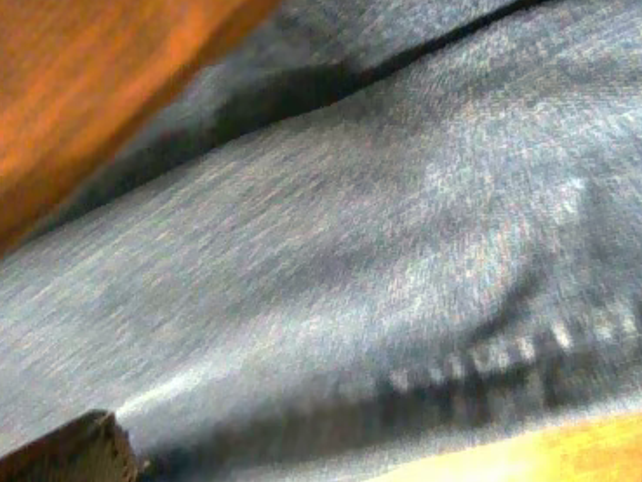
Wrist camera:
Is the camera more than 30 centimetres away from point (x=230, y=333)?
No.
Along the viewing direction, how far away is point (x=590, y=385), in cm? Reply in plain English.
From the lens, point (x=590, y=385) is about 14.7 centimetres away.
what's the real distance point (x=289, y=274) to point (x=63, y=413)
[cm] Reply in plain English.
The distance separating point (x=289, y=274) and point (x=63, y=413) is roughly 10.7 centimetres.
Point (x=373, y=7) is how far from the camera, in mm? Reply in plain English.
Point (x=373, y=7) appears at a camera distance of 121 millimetres.
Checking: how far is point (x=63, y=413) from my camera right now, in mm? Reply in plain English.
The camera sees point (x=63, y=413) at a depth of 211 millimetres.
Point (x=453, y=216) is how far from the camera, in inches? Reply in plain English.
Point (x=453, y=216) sits 5.8 inches from the camera.
